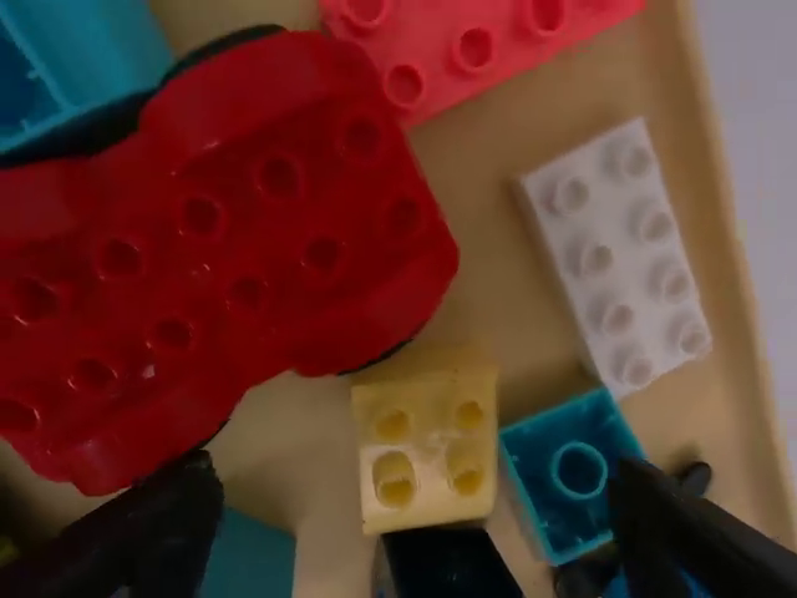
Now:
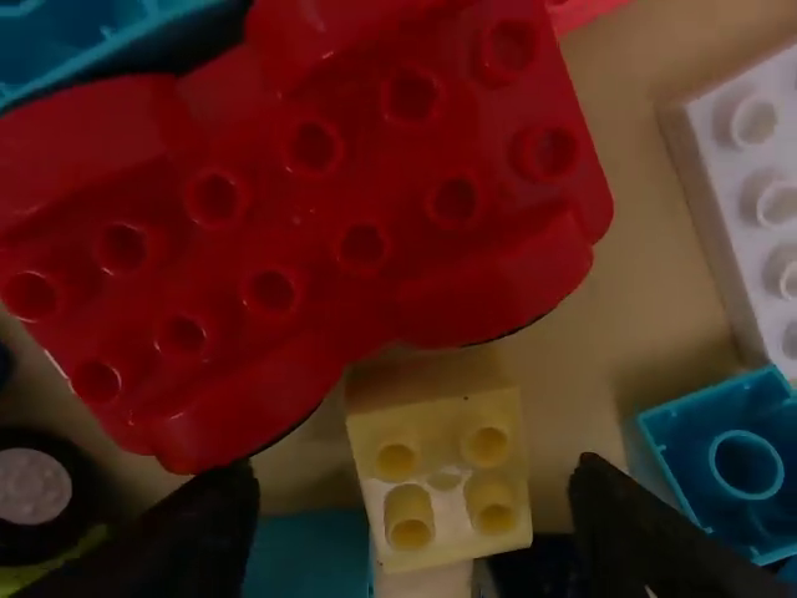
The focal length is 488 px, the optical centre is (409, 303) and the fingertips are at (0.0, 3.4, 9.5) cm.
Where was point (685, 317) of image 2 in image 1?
[538, 348]
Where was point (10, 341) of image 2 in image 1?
out of view
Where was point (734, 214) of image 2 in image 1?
[565, 266]
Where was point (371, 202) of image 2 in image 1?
[253, 259]
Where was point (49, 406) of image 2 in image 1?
out of view
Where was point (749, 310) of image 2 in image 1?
[583, 343]
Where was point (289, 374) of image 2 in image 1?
[190, 404]
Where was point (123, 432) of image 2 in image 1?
[42, 462]
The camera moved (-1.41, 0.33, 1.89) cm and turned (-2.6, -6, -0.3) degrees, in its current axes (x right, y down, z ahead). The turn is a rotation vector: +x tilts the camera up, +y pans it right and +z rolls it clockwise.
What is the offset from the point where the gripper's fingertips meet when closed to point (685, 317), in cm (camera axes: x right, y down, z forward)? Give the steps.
Same point in image 1: (538, 348)
Lens distortion: small
Without the rotation = (538, 348) rotated by (2.6, 6, 0.3) degrees = (594, 328)
Shift in x = 594 - 685 = -91 px
Pixels from centre = 594 - 409 = 185 px
Depth = (focal length * move right - pixels from centre * move ahead) / shift = (488 * (-1.41) - 185 * 1.89) / (-91) = (-688.08 - 349.65) / (-91) = -1037.73 / (-91) = 11.4 cm
Right of the camera = (x - centre x) * depth / focal length = (685 - 409) * 11.4 / 488 = 6.4 cm
Down from the camera = (y - centre y) * depth / focal length = (317 - 303) * 11.4 / 488 = 0.3 cm
From the fingertips = (right, down, depth) - fingertips = (6.4, 0.3, 11.4) - (0.0, 3.4, 9.5) = (6.4, -3.1, 1.9) cm
Between the fingers? no
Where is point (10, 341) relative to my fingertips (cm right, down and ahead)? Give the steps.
Same point in image 1: out of view, so can't triangulate
Depth by eye ~ 10.0 cm
Right of the camera = (x - centre x) * depth / focal length = (10 - 409) * 10.0 / 488 = -8.2 cm
Down from the camera = (y - centre y) * depth / focal length = (341 - 303) * 10.0 / 488 = 0.8 cm
From the fingertips = (right, down, depth) - fingertips = (-8.2, 0.8, 10.0) - (0.0, 3.4, 9.5) = (-8.2, -2.6, 0.5) cm
Between the fingers? no
